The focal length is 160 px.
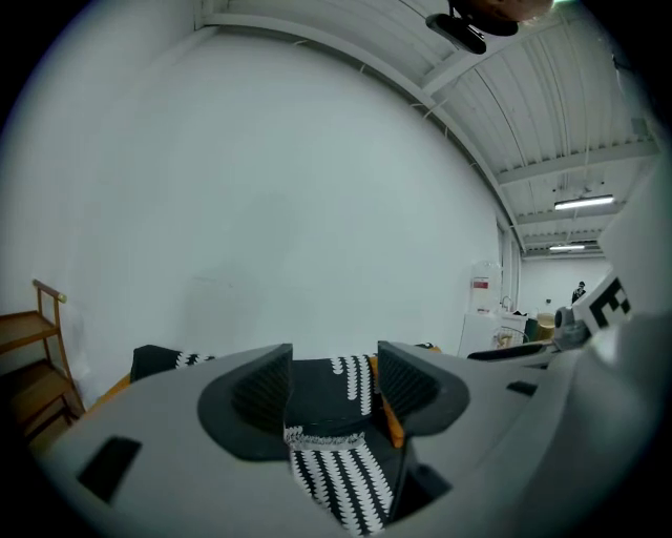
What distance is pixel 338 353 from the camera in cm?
65.9

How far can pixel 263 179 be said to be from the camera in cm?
54.7

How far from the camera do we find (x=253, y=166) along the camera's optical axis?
528 mm

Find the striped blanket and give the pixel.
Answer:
(339, 478)

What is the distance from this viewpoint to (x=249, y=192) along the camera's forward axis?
0.526m

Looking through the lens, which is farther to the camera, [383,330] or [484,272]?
[484,272]

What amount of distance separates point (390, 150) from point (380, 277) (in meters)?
0.803

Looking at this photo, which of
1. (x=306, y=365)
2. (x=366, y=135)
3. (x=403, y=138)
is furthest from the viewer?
(x=403, y=138)

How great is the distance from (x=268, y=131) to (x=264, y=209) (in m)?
0.383

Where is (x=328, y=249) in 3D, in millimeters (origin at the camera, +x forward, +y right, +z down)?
(662, -42, -76)

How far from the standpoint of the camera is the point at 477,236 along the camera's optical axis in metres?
1.372

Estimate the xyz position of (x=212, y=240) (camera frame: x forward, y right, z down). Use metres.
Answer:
(0.473, -0.445, -0.098)

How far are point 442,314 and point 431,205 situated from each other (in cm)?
79.3

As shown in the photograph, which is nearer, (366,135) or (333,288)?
(333,288)

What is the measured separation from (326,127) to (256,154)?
1.304 feet

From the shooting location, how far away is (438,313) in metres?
0.986

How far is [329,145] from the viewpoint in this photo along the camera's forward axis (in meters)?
0.669

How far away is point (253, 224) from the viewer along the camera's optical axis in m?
0.537
